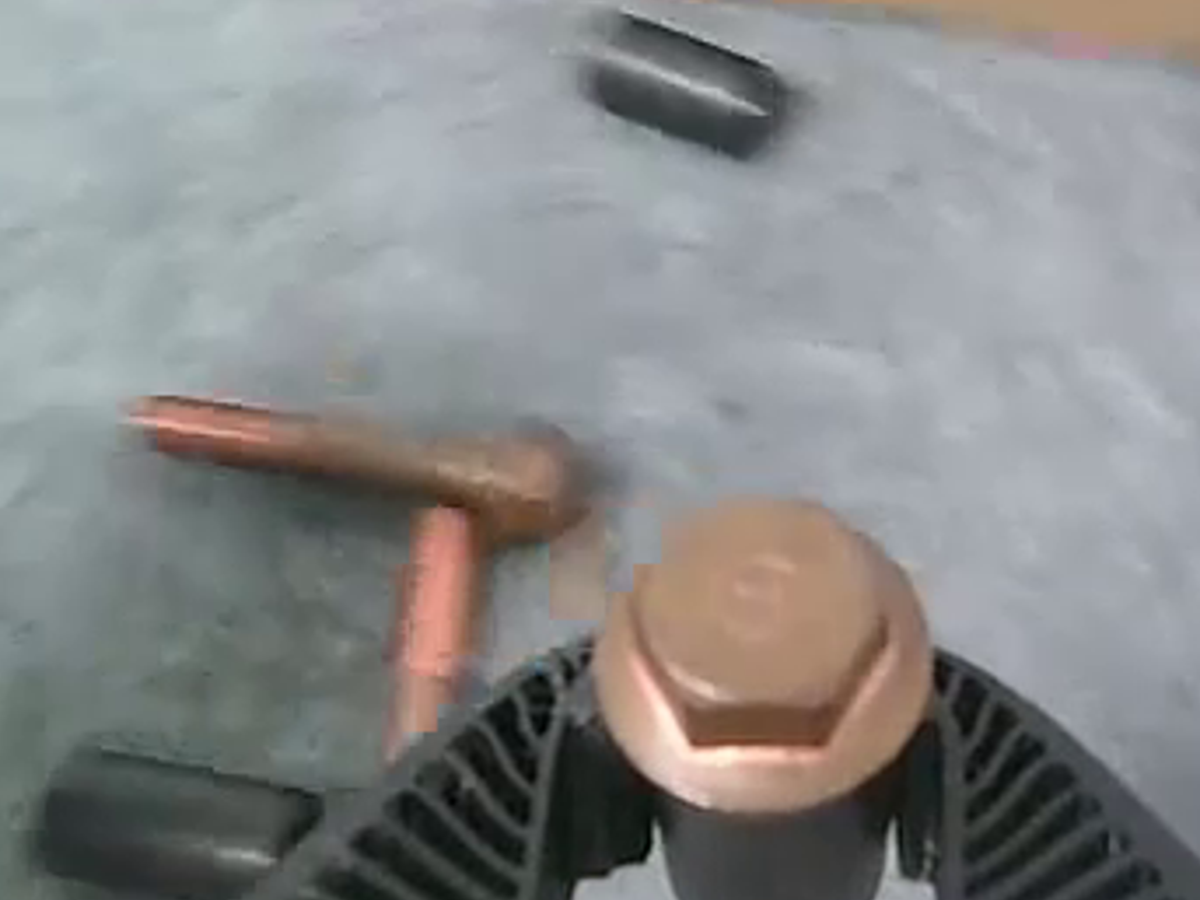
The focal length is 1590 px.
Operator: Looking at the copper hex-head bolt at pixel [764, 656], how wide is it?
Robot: ~2.1cm
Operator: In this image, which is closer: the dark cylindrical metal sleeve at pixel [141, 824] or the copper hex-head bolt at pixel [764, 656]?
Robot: the copper hex-head bolt
